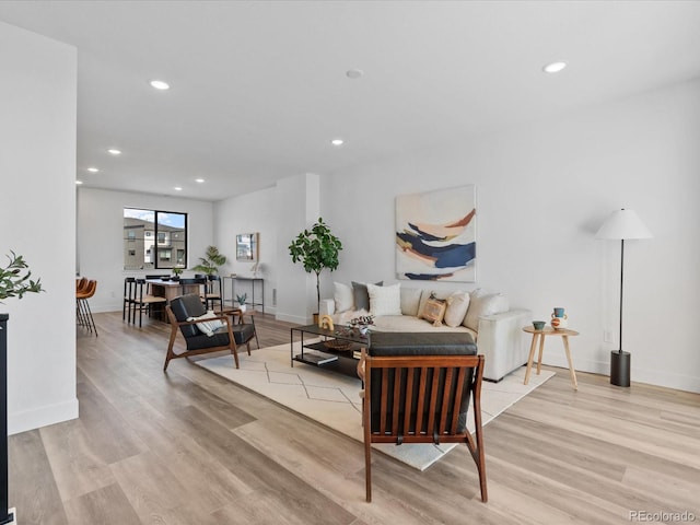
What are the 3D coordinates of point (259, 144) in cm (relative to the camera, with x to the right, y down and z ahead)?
(-128, -167, 526)

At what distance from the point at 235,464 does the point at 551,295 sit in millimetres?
3734

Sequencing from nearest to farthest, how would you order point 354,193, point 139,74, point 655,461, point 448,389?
point 448,389
point 655,461
point 139,74
point 354,193

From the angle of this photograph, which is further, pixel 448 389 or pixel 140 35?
pixel 140 35

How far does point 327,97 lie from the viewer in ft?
12.2

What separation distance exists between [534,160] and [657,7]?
2050 millimetres

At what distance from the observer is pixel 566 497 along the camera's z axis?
1.91 metres

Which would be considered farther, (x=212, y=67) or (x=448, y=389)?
(x=212, y=67)

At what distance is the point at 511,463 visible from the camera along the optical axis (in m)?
2.23

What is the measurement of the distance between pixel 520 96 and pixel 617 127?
110 cm

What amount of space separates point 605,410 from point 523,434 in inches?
37.0

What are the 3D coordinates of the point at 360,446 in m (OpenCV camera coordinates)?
(0.07, 1.21, 2.43)

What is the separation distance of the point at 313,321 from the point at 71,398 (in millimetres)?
4115

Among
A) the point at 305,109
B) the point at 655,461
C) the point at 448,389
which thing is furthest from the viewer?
the point at 305,109

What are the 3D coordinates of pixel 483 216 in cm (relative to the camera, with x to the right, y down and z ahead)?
(175, -61, 482)

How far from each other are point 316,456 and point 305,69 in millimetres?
2992

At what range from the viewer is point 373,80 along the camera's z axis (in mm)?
3348

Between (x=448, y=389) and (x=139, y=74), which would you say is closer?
(x=448, y=389)

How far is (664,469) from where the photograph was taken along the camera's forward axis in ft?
7.09

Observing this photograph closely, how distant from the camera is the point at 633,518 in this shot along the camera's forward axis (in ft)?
5.76

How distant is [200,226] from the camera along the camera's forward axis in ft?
33.1

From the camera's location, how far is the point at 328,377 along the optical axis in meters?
3.83

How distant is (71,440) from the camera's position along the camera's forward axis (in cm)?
250
